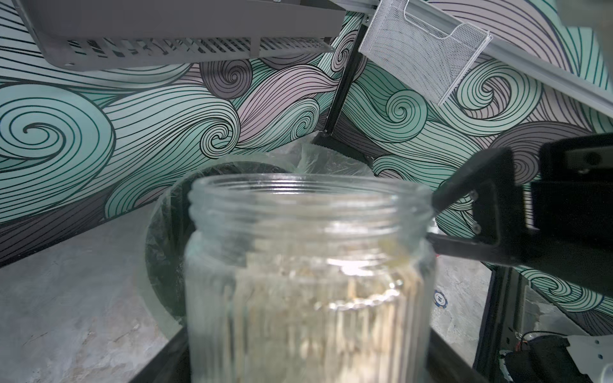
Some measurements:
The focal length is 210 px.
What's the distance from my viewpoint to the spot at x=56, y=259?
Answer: Roughly 14.9 inches.
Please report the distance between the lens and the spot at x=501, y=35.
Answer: Roughly 19.6 inches.
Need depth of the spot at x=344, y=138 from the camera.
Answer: Roughly 34.5 inches.
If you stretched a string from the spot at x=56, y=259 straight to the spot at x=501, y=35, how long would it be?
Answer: Roughly 39.8 inches.
